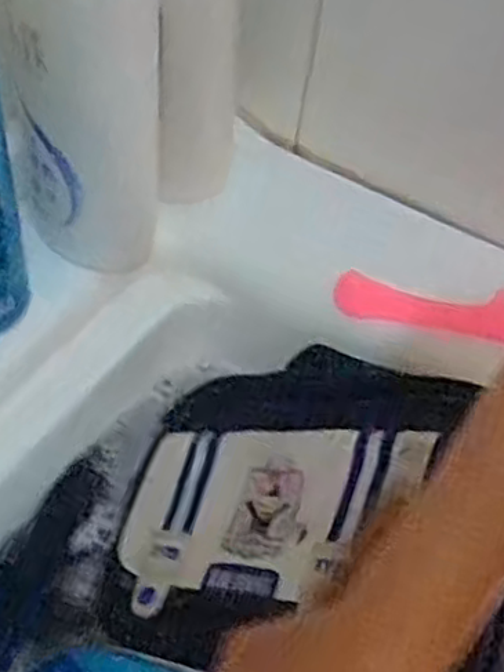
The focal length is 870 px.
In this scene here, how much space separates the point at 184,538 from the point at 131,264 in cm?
19.3

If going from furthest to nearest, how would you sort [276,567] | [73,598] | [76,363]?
1. [76,363]
2. [73,598]
3. [276,567]

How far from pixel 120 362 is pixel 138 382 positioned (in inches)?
0.87

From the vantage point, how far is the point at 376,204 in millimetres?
648

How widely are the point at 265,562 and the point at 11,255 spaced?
23.5 centimetres

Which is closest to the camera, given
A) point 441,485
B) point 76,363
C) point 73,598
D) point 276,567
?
point 441,485

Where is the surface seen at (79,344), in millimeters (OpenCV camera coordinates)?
(-119, 6, 592)

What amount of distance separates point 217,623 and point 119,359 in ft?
0.735

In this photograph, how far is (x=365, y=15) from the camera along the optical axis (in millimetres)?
578

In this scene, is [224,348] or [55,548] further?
[224,348]

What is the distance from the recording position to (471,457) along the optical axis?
1.126 feet

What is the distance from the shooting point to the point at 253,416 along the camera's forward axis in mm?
545

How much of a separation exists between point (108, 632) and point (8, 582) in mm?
69

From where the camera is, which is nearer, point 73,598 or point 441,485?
point 441,485

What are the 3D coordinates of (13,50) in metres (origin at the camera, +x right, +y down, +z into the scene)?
(-0.129, -0.153, 0.471)

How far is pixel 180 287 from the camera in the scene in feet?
2.026

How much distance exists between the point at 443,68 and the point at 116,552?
0.380 m

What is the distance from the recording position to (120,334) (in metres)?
0.611

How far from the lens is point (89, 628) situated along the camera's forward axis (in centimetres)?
50.5

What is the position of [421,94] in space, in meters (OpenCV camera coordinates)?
(0.116, -0.165, 0.619)

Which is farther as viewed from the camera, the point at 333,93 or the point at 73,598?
the point at 333,93

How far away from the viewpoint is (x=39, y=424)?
582 millimetres

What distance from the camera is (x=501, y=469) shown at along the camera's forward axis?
0.333 meters
